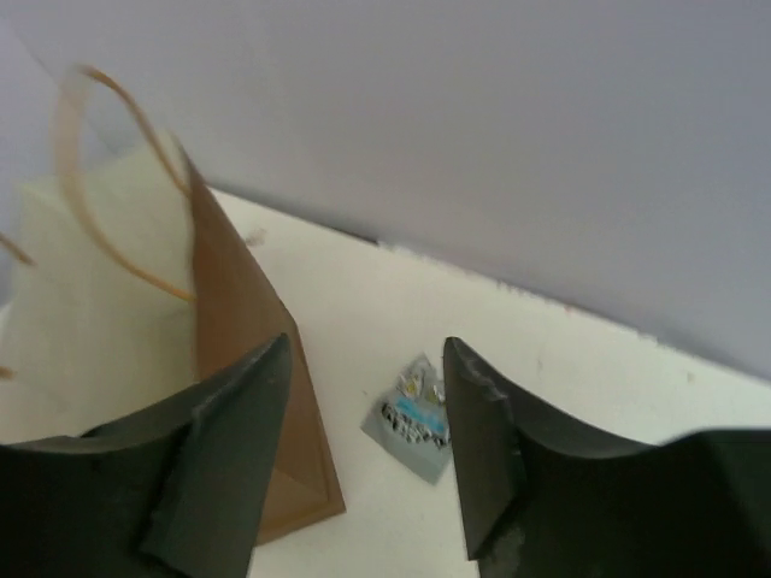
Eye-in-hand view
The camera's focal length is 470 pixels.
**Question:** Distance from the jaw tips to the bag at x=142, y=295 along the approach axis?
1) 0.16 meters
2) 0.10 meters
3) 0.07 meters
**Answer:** 1

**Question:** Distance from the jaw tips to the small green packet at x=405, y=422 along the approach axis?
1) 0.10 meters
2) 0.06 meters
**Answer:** 1

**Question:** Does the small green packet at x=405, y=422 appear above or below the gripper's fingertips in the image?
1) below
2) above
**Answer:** 1

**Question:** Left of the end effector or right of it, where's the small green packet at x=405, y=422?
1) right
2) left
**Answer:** 1

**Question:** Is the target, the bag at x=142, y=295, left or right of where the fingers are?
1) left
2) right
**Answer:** 1

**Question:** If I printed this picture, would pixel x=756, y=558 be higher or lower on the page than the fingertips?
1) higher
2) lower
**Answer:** 2

